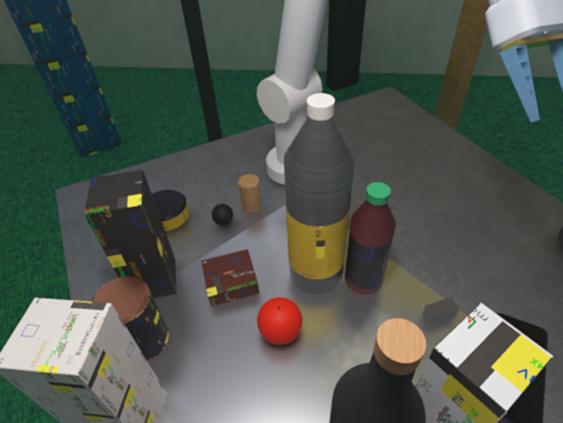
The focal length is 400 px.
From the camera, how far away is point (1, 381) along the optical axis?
4.989 feet

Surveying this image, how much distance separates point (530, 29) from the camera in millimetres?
408

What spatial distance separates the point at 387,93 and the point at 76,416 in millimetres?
961

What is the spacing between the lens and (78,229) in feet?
2.478

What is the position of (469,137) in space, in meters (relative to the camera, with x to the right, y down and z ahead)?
(1.155, -0.452, 2.483)

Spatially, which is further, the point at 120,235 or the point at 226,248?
the point at 226,248

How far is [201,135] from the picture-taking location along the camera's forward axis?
262.7 centimetres

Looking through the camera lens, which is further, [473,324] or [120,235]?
[120,235]

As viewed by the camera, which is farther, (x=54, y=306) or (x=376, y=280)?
(x=376, y=280)

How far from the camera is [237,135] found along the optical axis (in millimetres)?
953

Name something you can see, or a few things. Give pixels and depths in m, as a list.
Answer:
- bottle (318, 198): 0.487 m
- can (171, 208): 0.734 m
- ball (222, 214): 0.719 m
- block (440, 311): 0.574 m

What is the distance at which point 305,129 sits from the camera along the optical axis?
0.460 metres

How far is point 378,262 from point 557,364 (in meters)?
0.268

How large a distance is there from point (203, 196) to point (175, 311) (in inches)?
10.32

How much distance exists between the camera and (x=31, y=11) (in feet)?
6.359

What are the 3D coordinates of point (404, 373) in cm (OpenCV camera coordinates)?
(7.7, 10.1, 25.2)

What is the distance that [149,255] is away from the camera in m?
0.569

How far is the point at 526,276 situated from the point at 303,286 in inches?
14.00
